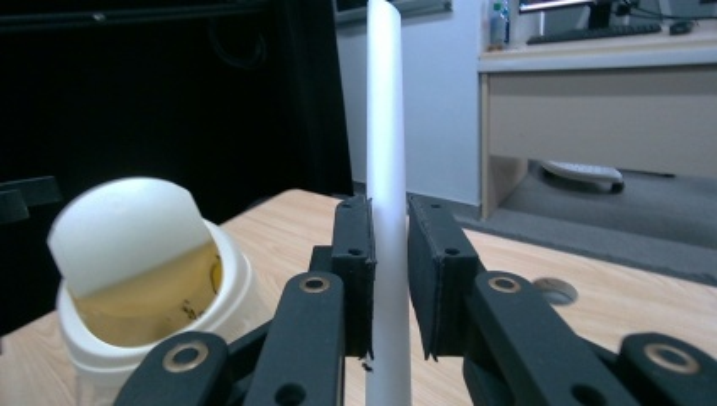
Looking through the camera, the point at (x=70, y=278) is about twenty-three centimetres away.
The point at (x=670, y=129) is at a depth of one hundred fifteen centimetres.
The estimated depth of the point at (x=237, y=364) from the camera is six centimetres.
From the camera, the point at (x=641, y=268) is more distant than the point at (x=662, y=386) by one hundred twenty-two centimetres.
